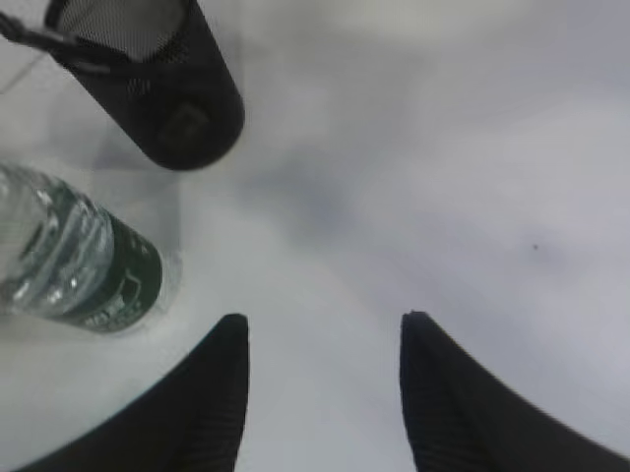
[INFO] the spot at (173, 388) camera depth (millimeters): 84
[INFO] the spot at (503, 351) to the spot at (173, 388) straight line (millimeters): 232
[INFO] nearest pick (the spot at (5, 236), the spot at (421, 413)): spot at (421, 413)
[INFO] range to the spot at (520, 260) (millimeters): 288
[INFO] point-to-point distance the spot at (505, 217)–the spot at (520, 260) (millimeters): 27
